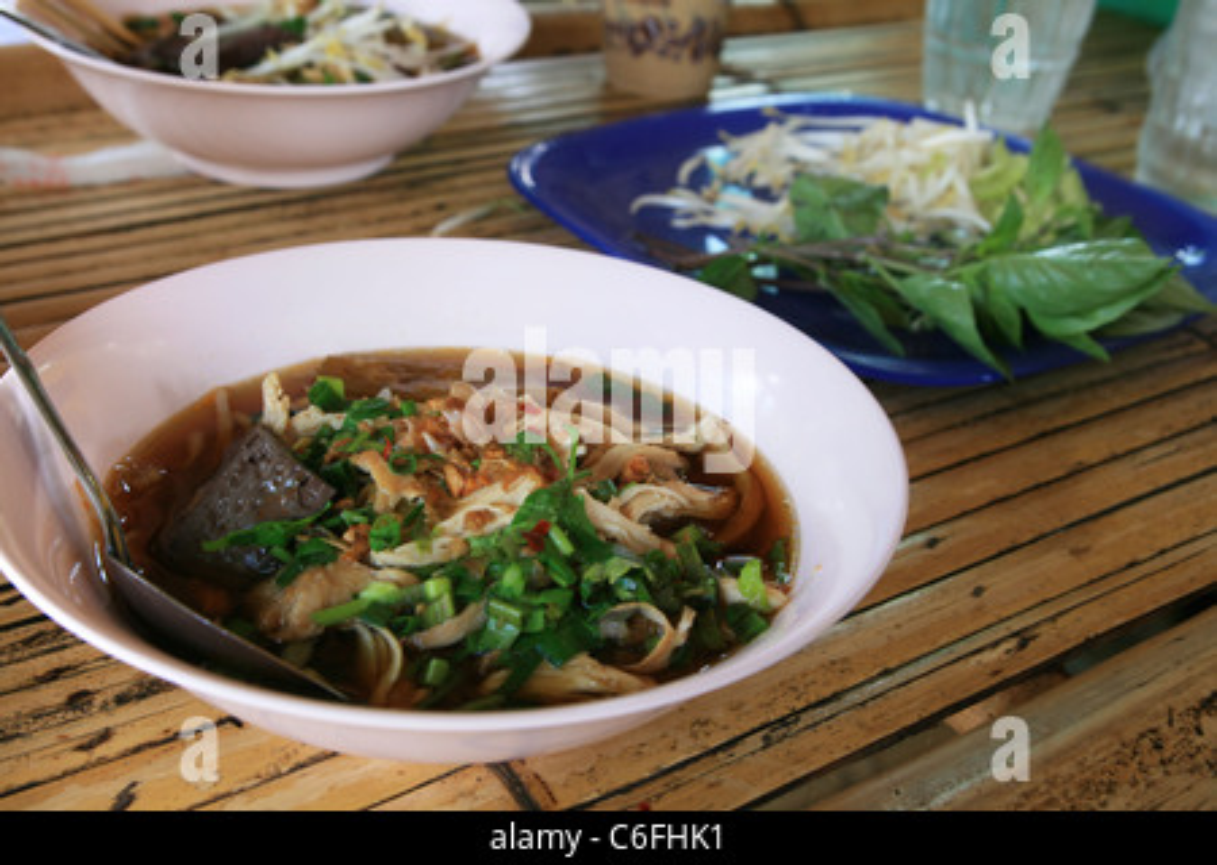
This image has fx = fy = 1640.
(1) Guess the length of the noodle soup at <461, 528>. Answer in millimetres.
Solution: About 151 millimetres, I think.
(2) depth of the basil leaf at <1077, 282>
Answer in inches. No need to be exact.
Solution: It's roughly 18 inches from the lens.
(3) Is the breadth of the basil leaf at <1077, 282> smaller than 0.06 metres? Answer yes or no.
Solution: yes
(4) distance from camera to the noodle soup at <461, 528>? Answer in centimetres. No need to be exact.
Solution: Estimated at 35 centimetres.
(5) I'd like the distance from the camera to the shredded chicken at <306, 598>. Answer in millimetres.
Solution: That's 341 millimetres.
